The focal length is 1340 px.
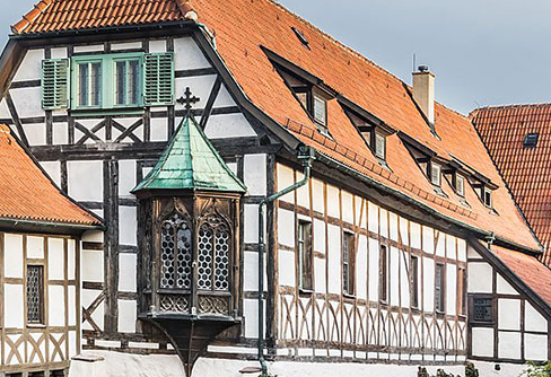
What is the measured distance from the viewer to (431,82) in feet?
130

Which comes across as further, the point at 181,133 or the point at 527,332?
the point at 527,332

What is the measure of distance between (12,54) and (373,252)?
27.9ft

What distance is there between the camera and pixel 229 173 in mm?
22872

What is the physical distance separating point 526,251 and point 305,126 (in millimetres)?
16173

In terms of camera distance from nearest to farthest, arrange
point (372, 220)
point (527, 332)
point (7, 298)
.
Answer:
point (7, 298) < point (372, 220) < point (527, 332)

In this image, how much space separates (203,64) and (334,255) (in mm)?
4718

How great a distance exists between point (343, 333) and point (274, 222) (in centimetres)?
392

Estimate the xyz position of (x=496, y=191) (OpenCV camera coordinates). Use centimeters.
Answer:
(669, 9, 4157)

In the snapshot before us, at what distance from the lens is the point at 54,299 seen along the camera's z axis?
75.4 ft

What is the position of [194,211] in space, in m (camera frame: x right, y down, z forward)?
(-1.35, 0.39, 22.43)

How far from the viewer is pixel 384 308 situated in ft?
93.4

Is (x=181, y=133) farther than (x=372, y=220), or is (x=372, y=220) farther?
(x=372, y=220)

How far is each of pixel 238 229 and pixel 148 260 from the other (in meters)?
1.64

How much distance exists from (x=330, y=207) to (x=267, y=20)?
5.46 m

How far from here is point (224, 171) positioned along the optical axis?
2282cm

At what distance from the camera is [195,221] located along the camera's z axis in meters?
22.4

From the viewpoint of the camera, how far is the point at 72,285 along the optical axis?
23.6m

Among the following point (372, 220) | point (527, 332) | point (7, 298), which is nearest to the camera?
point (7, 298)

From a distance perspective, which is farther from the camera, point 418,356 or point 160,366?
point 418,356

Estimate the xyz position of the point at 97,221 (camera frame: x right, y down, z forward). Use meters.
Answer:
(-3.15, 0.59, 23.67)

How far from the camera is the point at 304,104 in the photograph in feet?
86.8

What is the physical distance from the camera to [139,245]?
76.3ft
